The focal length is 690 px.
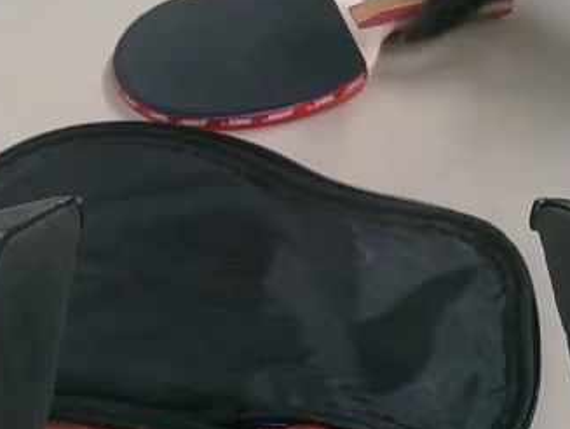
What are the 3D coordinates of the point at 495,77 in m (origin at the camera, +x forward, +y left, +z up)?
(0.383, -0.116, 0.075)

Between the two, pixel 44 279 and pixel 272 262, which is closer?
pixel 44 279

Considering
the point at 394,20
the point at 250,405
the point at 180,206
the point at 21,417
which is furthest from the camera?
the point at 394,20

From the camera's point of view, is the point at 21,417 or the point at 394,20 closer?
the point at 21,417

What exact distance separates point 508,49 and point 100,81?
0.239m

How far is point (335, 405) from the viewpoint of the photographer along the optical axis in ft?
0.839

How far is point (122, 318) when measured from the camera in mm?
285

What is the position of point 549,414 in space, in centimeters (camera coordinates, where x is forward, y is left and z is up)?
(25.7, -9.4, -7.1)

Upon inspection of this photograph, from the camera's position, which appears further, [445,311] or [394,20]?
[394,20]

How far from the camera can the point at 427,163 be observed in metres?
0.345

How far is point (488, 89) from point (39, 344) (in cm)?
33.5

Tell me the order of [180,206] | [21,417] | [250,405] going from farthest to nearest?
[180,206]
[250,405]
[21,417]

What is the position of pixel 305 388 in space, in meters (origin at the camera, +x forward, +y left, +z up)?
(0.261, -0.008, -0.063)

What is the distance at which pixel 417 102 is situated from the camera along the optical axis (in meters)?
0.376

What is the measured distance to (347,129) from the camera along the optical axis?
367mm

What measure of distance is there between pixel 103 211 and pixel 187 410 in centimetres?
11.2

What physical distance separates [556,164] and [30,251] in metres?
0.304

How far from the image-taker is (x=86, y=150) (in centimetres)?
35.4

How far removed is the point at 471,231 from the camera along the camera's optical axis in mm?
303

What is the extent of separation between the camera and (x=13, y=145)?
36.0cm

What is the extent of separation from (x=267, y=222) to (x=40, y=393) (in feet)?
0.767

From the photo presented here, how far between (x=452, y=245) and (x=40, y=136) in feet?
0.709

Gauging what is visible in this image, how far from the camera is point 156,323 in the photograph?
0.282 m
